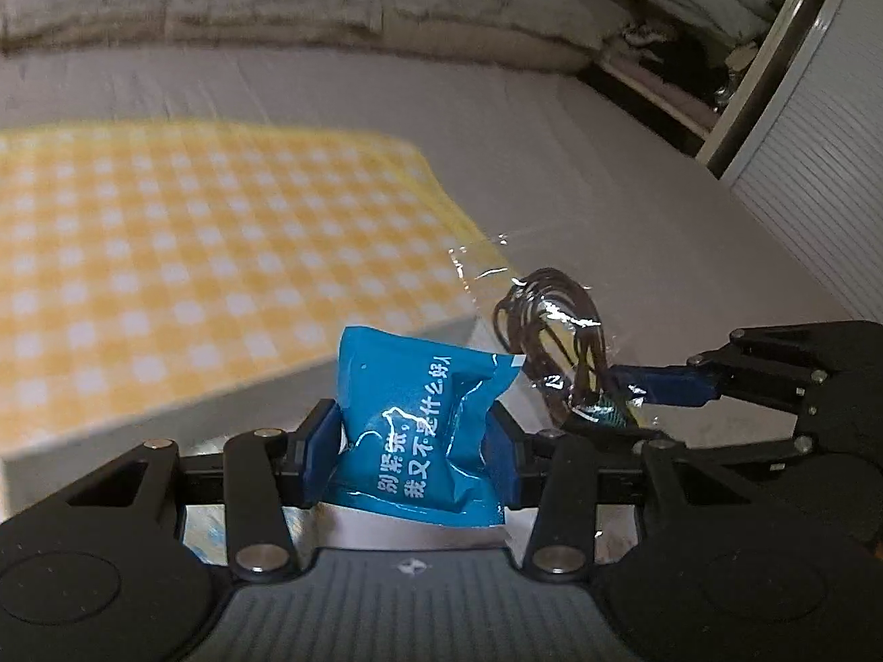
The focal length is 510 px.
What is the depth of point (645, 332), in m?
0.510
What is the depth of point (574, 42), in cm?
118.7
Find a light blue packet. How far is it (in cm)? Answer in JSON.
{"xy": [413, 399], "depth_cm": 14.5}
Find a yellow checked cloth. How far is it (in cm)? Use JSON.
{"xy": [62, 281], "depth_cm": 29.3}
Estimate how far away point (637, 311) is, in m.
0.534
